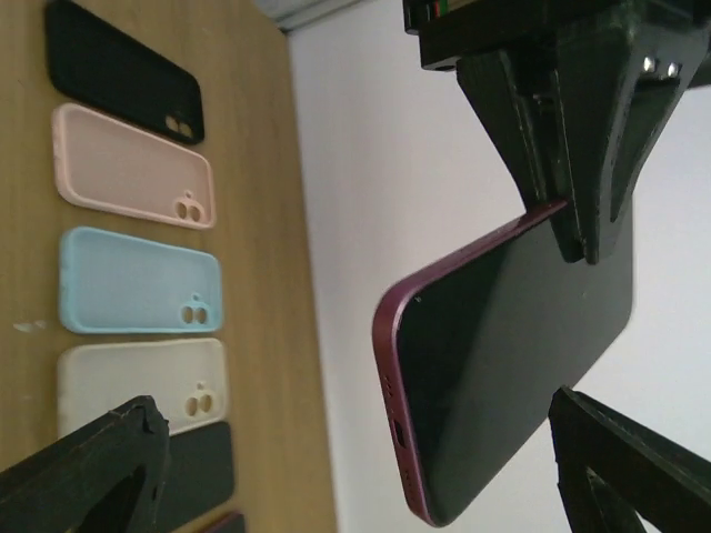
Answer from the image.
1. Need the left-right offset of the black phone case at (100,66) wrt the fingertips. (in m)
Approximately 0.207 m left.
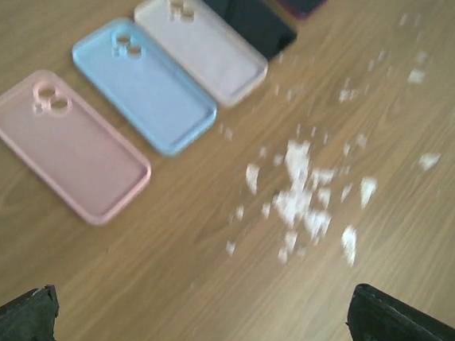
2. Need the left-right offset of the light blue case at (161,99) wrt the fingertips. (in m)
Approximately 0.040 m left.
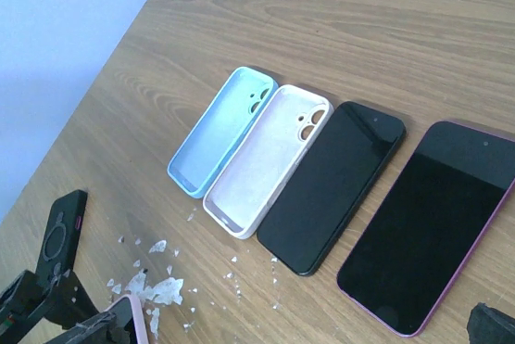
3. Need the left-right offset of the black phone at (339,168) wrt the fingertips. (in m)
Approximately 0.035 m right.
